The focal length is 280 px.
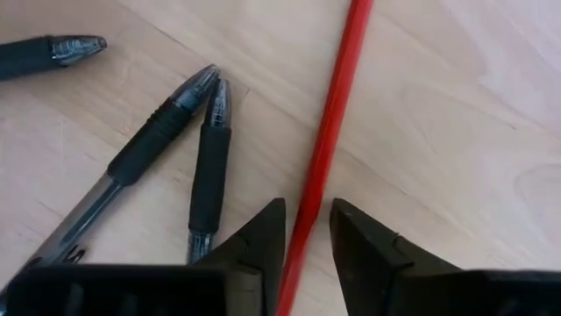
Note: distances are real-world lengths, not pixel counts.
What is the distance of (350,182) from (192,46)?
6.3 cm

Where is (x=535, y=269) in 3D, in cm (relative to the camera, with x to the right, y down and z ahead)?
(8.4, 3.6, 9.4)

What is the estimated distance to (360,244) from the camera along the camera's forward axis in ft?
0.24

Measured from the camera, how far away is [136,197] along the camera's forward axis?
0.09 m

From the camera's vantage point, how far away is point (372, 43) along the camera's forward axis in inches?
3.27

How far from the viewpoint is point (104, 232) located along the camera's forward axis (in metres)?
0.09

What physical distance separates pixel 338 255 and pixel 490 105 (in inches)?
2.57

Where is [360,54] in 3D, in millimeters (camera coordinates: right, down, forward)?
(23, -31, 83)

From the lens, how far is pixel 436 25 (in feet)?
0.27

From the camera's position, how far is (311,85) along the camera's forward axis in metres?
0.09

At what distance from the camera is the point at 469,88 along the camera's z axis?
8.5cm

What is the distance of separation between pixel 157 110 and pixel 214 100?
0.02 meters

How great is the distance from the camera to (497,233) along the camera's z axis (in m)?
0.09

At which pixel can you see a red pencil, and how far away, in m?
(326, 148), 0.087 m

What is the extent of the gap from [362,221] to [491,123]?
0.05m
